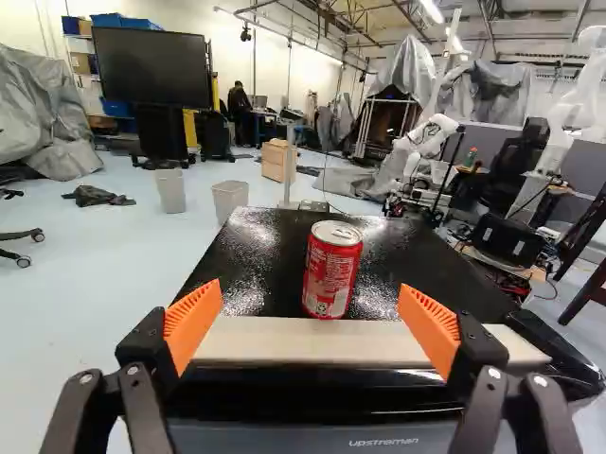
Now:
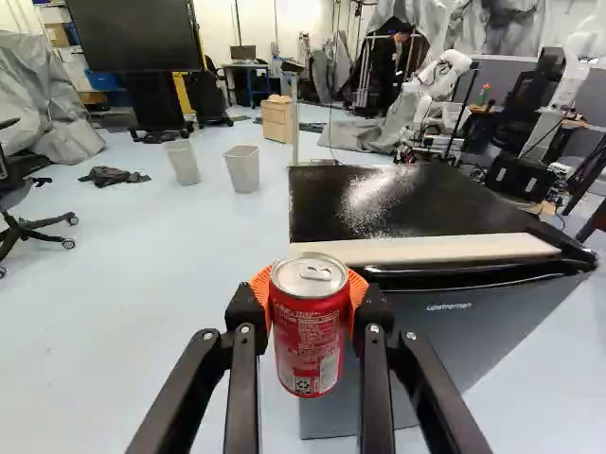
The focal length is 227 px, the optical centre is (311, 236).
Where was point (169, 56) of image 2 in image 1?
[182, 94]
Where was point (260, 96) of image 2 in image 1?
[265, 139]
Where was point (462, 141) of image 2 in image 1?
[450, 197]
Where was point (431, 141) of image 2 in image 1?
[419, 194]
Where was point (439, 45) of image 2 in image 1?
[430, 110]
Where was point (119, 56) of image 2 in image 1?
[133, 88]
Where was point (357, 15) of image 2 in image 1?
[361, 81]
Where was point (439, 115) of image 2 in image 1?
[428, 172]
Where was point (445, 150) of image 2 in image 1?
[433, 205]
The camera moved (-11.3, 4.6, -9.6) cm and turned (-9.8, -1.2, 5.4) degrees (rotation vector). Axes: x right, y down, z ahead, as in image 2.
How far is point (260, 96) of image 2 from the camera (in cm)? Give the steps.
Match in image 1: (265, 139)
Lens distortion: small
Corrected for the turn = (265, 139) rotated by (9.8, 1.2, -5.4) degrees = (254, 95)
Shift in x = 254 - 260 = -6 px, too small to triangulate
Depth by eye ≈ 638.9 cm
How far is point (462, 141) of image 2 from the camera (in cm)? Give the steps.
Match in image 1: (450, 197)
Lens distortion: small
Corrected for the turn = (450, 197) rotated by (9.8, 1.2, -5.4) degrees = (458, 140)
Shift in x = 458 - 462 = -4 px, too small to triangulate
Depth by eye ≈ 205.6 cm
